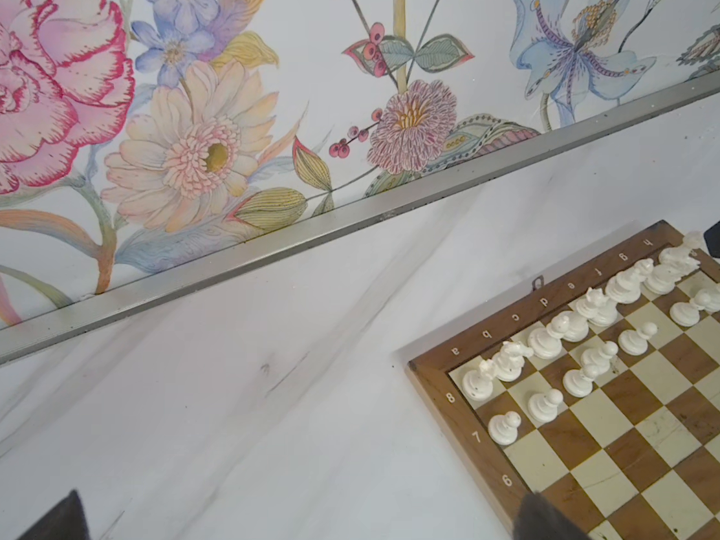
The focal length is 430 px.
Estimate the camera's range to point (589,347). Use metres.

approximately 0.308 m

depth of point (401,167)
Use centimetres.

approximately 42.3 cm

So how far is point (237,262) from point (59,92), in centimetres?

approximately 16.9 cm

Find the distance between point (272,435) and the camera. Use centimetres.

approximately 27.4 cm

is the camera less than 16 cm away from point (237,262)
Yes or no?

no

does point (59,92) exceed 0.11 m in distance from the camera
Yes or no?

yes

